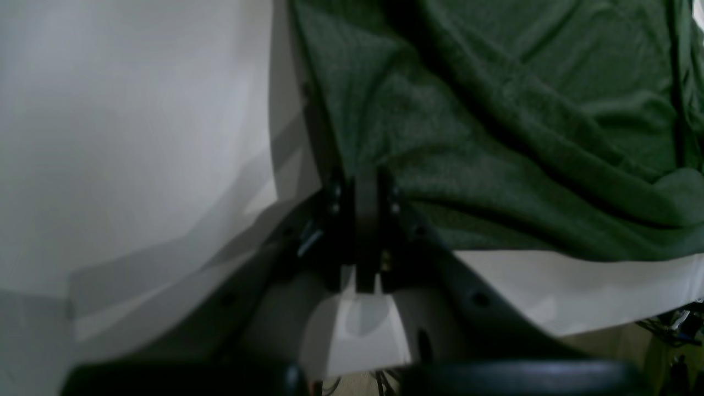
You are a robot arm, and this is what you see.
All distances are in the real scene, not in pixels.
Measure pixel (x=633, y=283) to pixel (x=452, y=120), straight line. Answer: The distance is about 207 mm.
Measure pixel (x=95, y=195) to pixel (x=517, y=230), straight line. Answer: The distance is about 187 mm.
Measure pixel (x=571, y=302) to pixel (x=160, y=50), straight line. Answer: The distance is about 255 mm.
Is pixel (x=633, y=283) farther from the camera than pixel (x=160, y=50)? Answer: Yes.
Would you say pixel (x=452, y=120) is behind pixel (x=95, y=195), depth-wise, from the camera's view? Answer: Yes.
Please report the distance between the lens and pixel (x=571, y=302). Answer: I'd say 192 mm.
